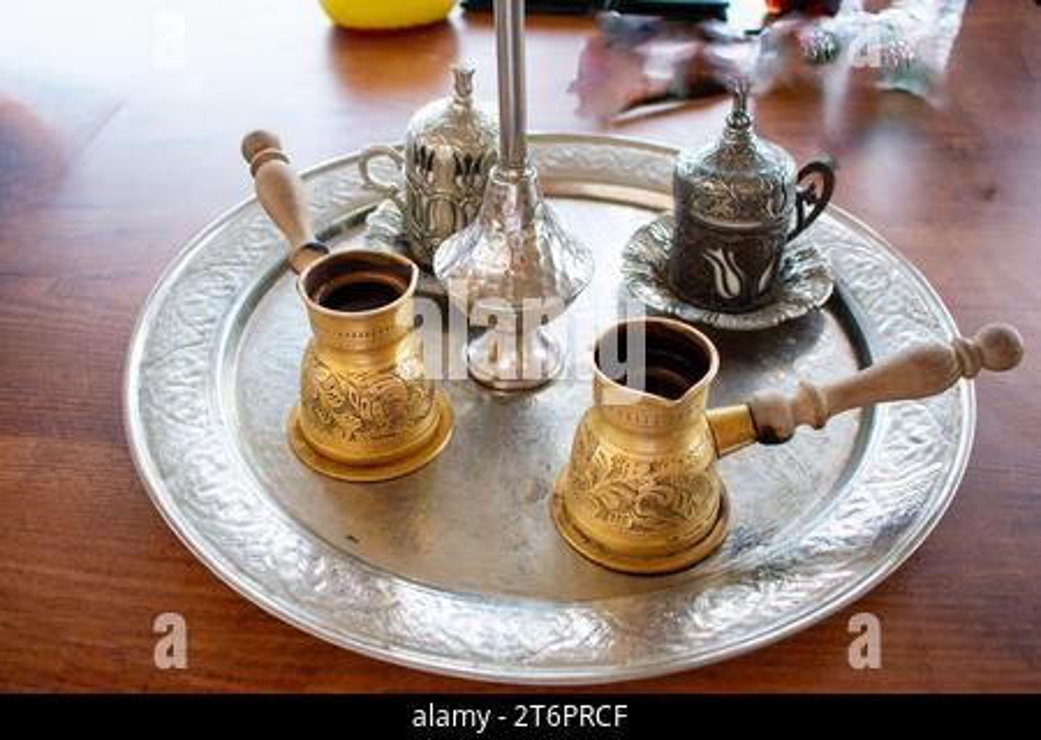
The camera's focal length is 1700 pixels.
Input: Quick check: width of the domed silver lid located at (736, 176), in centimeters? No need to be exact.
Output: 6 cm
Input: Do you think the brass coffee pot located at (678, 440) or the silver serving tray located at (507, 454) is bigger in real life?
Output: The silver serving tray
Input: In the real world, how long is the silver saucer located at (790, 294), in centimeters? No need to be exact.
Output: 11 cm
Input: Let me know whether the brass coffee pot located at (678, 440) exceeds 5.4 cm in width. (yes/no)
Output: Yes
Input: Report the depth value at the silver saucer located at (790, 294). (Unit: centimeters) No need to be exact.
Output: 86 cm
